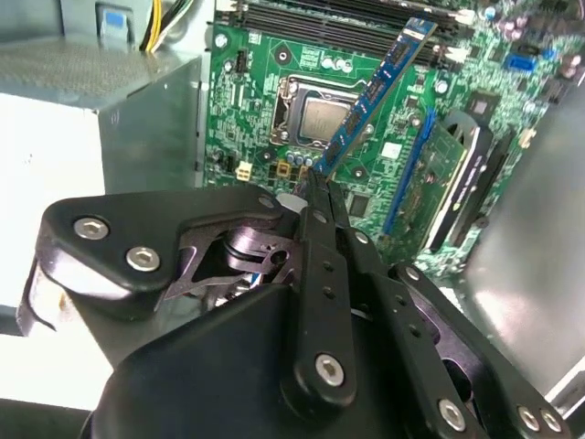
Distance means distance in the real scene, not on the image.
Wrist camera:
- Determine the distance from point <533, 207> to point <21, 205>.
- Approx. 0.312 m.
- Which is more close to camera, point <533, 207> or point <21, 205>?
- Point <21, 205>.
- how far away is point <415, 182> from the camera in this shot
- Approx. 0.266 m.
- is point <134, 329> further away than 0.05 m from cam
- Yes.
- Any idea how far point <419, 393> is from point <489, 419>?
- Approx. 0.030 m.
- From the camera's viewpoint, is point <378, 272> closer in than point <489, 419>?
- No.
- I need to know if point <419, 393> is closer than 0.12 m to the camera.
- Yes.
